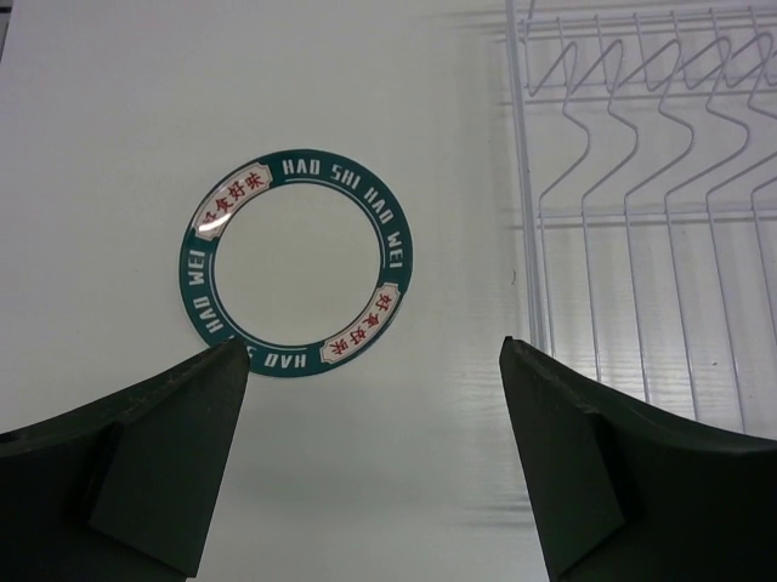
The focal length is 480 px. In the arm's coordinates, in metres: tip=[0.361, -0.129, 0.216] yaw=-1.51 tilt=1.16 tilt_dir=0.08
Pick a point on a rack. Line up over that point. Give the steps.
Rack: pixel (646, 112)
Spot straight below the gripper: (396, 396)
Gap right in the image ≈ 0.208 m
Gap up in the image ≈ 0.224 m
Image right, in the arm's axes = (cos(yaw), sin(yaw)) = (cos(-1.51), sin(-1.51)) = (0.061, -0.998)
Image up, in the arm's axes = (-sin(yaw), cos(yaw)) = (0.998, 0.061)
Move = gap right × image right + gap up × image up = 0.208 × (0.061, -0.998) + 0.224 × (0.998, 0.061) = (0.236, -0.194) m
Goal = tip + move = (0.361, -0.129) + (0.236, -0.194) = (0.597, -0.323) m
Distance to move = √(0.236² + (-0.194)²) = 0.306 m
Already lined up (within 0.02 m)? 0.306 ≥ 0.02, so no
